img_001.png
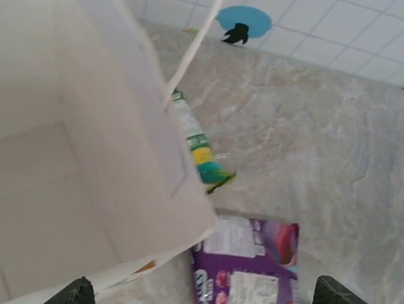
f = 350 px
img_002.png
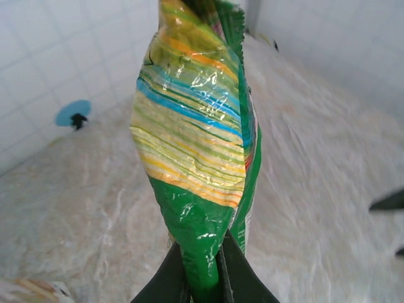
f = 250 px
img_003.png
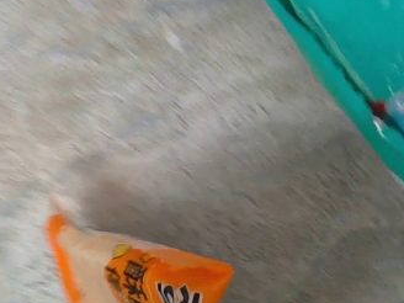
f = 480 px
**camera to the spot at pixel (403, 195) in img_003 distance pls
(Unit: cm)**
10.9 centimetres

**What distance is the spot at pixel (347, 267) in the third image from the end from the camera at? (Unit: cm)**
47.8 centimetres

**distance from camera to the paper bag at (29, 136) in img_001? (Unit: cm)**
41.4 centimetres

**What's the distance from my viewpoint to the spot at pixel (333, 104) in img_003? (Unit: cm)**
11.5 centimetres

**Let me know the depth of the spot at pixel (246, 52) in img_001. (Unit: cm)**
58.4 centimetres

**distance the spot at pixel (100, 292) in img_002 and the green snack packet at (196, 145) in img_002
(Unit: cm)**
44.2 centimetres

